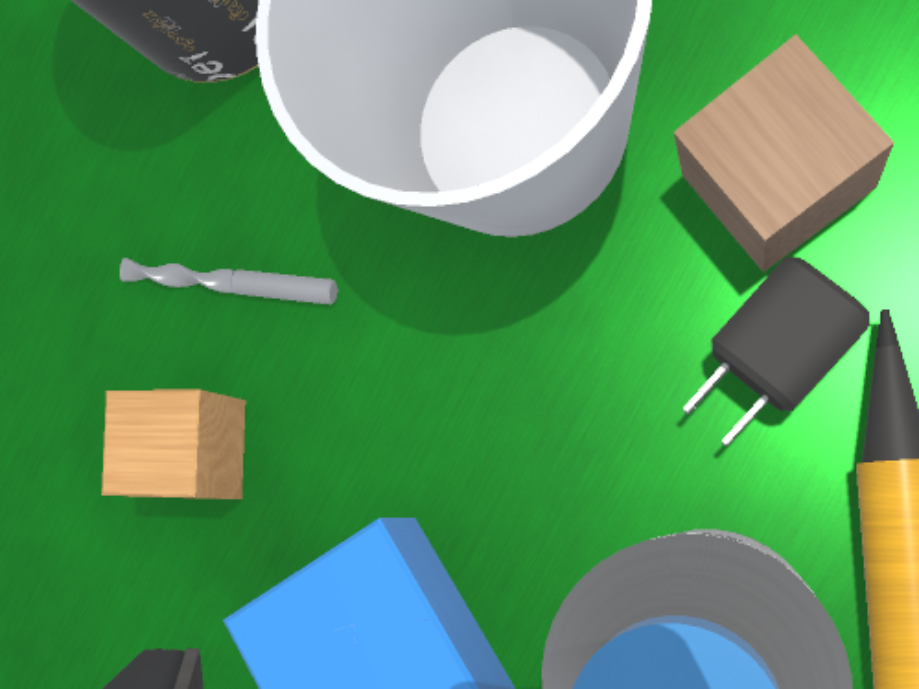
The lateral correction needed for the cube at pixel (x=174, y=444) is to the left.
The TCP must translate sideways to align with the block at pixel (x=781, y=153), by 2.6 in right.
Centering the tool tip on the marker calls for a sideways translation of 4.0 in right.
